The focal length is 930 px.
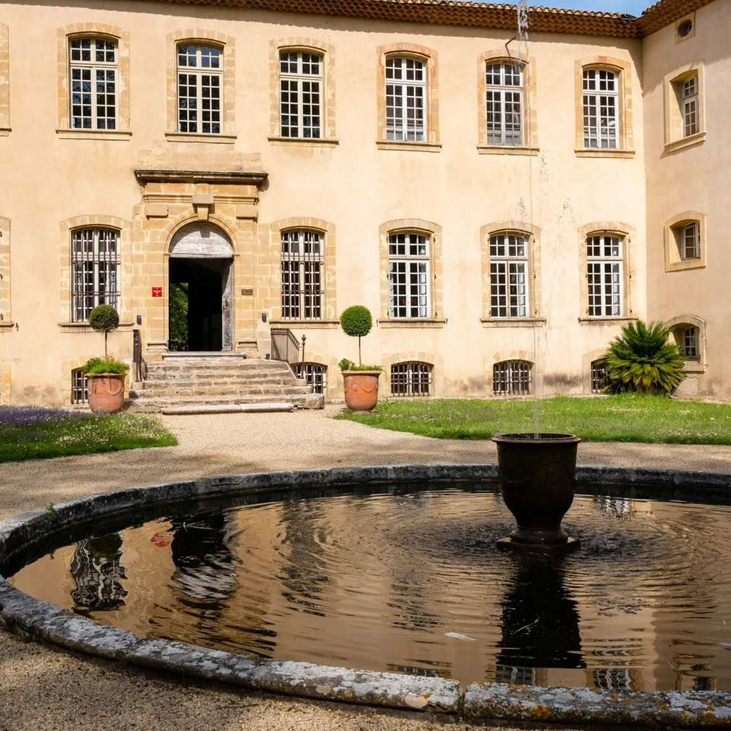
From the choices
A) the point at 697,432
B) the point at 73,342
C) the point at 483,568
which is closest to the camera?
the point at 483,568

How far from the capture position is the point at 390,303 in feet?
65.2

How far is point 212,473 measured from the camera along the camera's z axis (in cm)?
887

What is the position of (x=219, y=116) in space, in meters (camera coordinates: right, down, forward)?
(-3.04, -5.20, 19.21)

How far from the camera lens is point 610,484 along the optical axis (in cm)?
848

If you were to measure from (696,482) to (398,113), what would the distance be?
1377 centimetres

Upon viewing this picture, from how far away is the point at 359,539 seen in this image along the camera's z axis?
6.07m

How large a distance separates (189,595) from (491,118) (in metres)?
17.6

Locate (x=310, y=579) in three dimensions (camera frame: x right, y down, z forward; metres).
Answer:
(-0.30, 1.15, 5.03)

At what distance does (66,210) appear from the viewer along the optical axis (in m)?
18.3

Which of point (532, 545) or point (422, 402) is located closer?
point (532, 545)

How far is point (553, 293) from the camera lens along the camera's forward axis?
2066cm

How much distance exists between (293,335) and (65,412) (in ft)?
17.5

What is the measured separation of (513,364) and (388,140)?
5.62 m

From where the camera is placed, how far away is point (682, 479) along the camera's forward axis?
8.30 m

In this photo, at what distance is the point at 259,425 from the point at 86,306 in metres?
6.60

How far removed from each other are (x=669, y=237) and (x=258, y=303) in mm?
9057

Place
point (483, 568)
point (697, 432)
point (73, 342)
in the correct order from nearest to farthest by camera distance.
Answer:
point (483, 568)
point (697, 432)
point (73, 342)

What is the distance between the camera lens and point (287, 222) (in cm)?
1933

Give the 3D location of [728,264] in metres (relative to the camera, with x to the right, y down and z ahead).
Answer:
(7.21, -2.01, 18.59)

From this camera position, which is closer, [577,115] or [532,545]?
[532,545]

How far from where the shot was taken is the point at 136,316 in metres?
18.6
